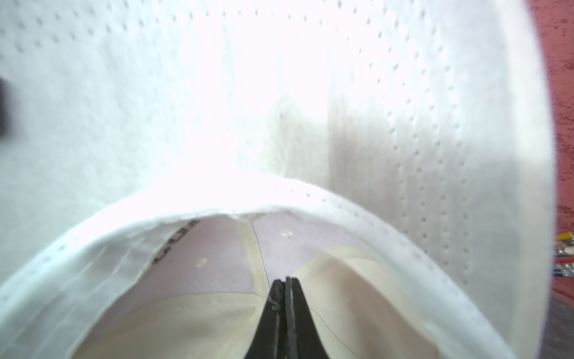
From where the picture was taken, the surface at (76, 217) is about 5.2 centimetres away.
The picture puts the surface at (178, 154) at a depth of 5.5 centimetres.
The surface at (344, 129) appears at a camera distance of 5.5 centimetres.
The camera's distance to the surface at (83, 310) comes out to 6.6 centimetres.
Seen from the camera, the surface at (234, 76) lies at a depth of 5.3 centimetres.
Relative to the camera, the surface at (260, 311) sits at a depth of 13.8 centimetres.
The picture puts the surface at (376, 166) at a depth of 5.6 centimetres.
